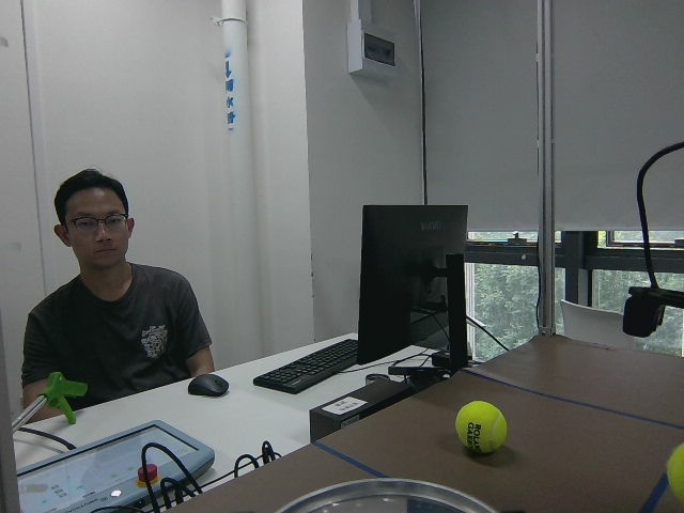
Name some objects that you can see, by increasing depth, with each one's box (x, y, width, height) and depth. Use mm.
- yellow tennis ball: [455, 401, 53, 53]; 666 mm
- black box: [310, 379, 104, 62]; 910 mm
- black computer monitor: [357, 205, 111, 167]; 1111 mm
- black computer mouse: [188, 373, 41, 24]; 1215 mm
- black keyboard: [253, 339, 104, 54]; 1279 mm
- white chair: [560, 300, 78, 48]; 1933 mm
- white electrical box: [347, 19, 50, 59]; 2480 mm

